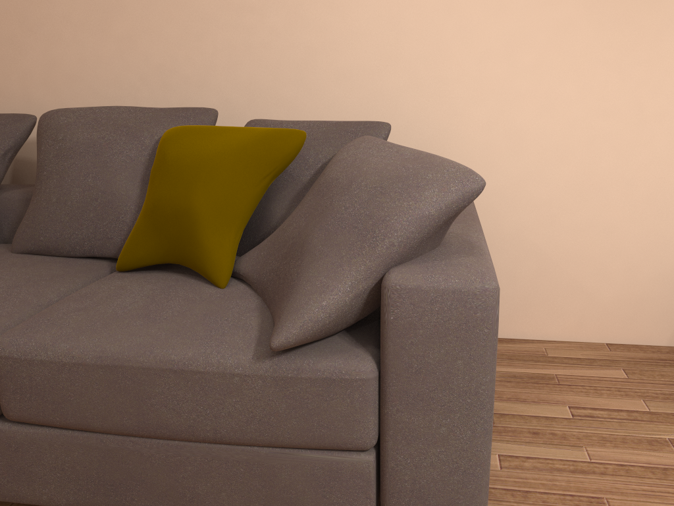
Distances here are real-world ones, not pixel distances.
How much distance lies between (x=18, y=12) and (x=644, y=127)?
9.43ft

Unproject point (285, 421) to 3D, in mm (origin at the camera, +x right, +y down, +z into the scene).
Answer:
(-125, 408, 1410)

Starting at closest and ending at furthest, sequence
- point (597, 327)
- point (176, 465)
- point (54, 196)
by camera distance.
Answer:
point (176, 465) → point (54, 196) → point (597, 327)

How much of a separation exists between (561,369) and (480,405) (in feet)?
4.29

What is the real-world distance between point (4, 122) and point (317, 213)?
5.76 ft

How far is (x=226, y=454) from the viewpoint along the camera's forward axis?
147 cm

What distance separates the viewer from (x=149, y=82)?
108 inches

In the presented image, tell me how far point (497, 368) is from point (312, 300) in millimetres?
1423

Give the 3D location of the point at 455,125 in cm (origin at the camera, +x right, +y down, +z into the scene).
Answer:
(52, -56, 256)

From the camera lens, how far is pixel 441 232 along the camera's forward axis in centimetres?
145

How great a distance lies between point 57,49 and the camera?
2770 millimetres

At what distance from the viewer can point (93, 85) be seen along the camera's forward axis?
2787 millimetres

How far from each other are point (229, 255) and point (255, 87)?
116 centimetres

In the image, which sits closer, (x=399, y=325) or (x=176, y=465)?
(x=399, y=325)

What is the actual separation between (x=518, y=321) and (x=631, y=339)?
508 millimetres

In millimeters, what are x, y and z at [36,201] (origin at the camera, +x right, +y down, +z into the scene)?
(-1162, -200, 2258)

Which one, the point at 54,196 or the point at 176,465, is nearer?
the point at 176,465

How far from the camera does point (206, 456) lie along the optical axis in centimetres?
149

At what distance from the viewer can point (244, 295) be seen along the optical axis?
1711mm

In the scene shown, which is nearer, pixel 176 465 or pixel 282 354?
pixel 282 354

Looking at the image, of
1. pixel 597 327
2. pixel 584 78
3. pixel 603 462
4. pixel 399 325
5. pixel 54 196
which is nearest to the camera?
pixel 399 325

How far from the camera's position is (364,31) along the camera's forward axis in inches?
99.3

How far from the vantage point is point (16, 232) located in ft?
7.61
